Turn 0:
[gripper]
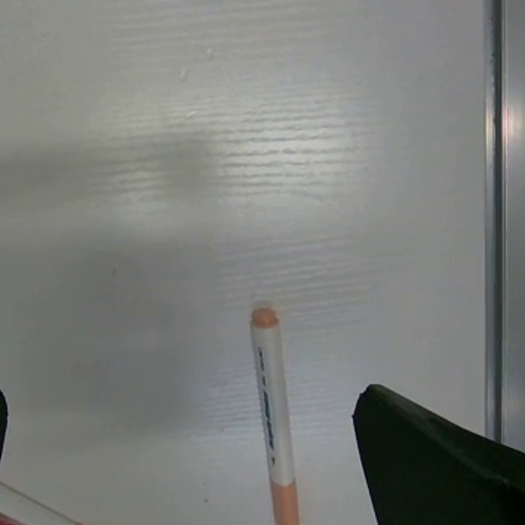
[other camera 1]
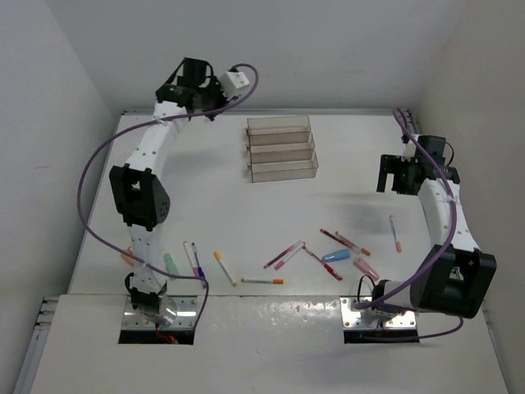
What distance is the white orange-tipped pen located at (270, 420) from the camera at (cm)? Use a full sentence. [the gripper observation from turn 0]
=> The white orange-tipped pen located at (270, 420) lies at roughly 30.3 centimetres from the camera.
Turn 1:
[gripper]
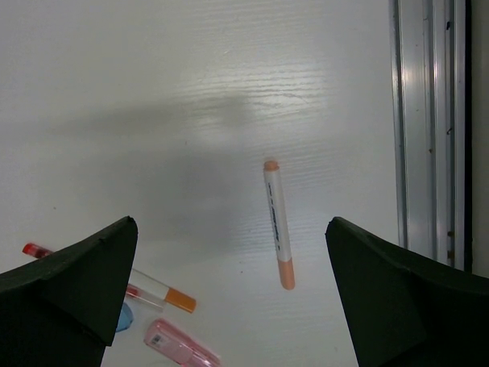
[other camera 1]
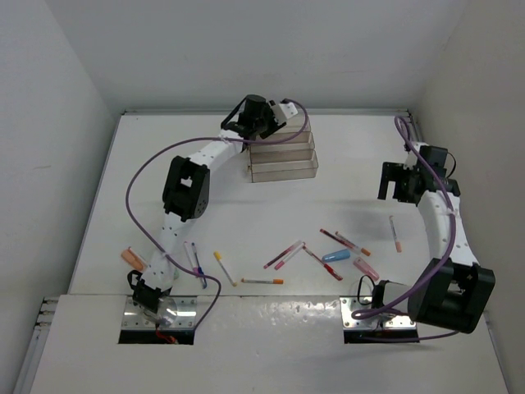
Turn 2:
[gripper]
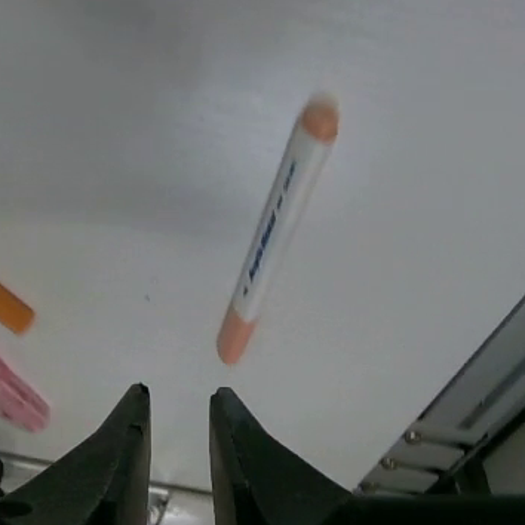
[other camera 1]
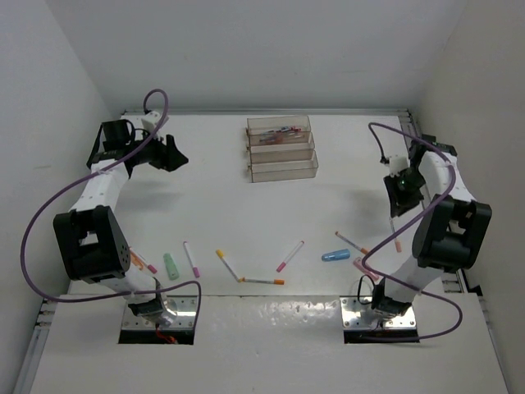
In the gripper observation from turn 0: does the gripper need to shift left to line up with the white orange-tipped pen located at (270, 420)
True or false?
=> False
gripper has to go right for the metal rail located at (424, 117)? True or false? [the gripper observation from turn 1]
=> True
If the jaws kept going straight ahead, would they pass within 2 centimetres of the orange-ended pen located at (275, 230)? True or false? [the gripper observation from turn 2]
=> False
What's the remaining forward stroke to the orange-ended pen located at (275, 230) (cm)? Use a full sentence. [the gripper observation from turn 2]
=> Counting only the direction the gripper points, the orange-ended pen located at (275, 230) is ahead of the jaw tips by 9.1 centimetres.
